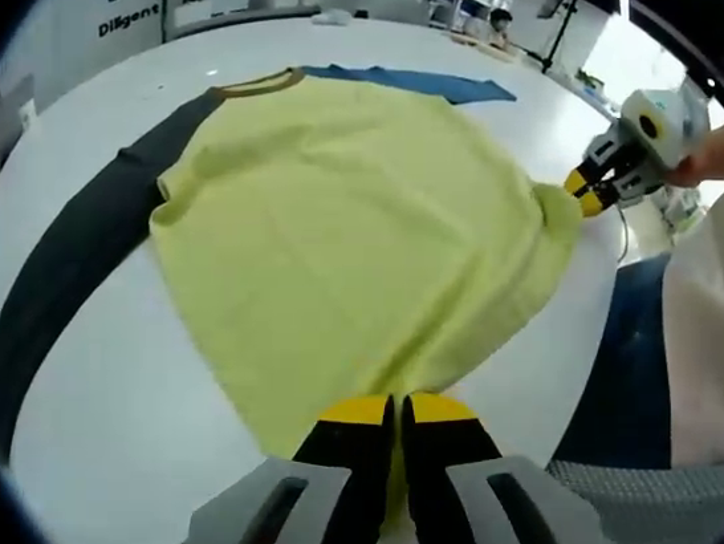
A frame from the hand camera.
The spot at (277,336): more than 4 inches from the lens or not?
yes

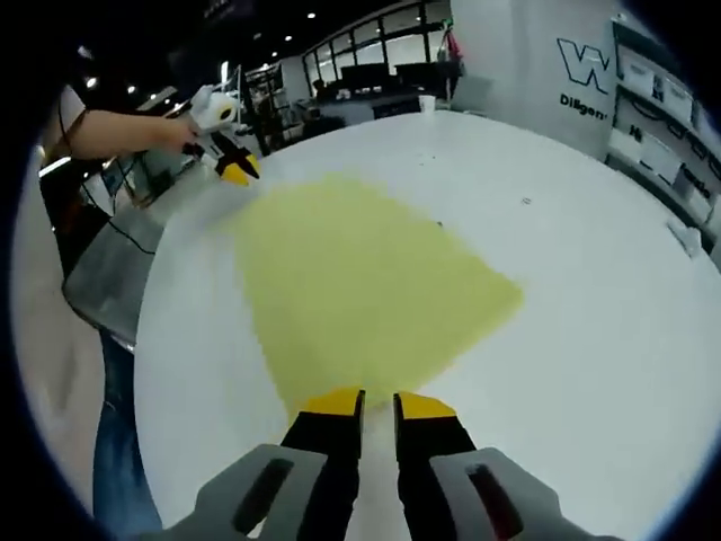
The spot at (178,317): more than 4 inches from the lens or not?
yes

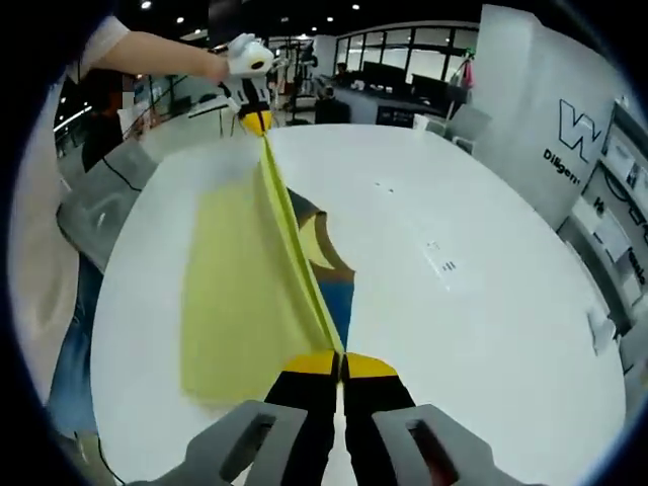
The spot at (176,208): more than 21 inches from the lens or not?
no

